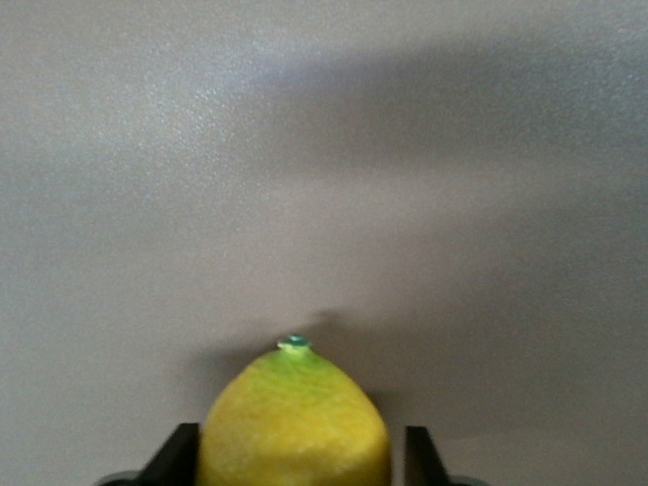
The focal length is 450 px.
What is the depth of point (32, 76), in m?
0.137
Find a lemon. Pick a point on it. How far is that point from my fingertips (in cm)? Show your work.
Where the fingertips would meet: at (303, 456), depth ~ 16.4 cm
Lemon: at (293, 478), depth ~ 11.7 cm
Forward = object depth - fingertip depth = 11.7 - 16.4 = -4.7 cm
Right of the fingertips ~ 0.0 cm
Down from the fingertips ~ -1.2 cm
Total distance = sqrt(forward**2 + right**2 + down**2) = sqrt((-4.7)**2 + 0.0**2 + (-1.2)**2) = 4.9 cm
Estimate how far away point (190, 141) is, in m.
0.140
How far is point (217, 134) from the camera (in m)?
0.139
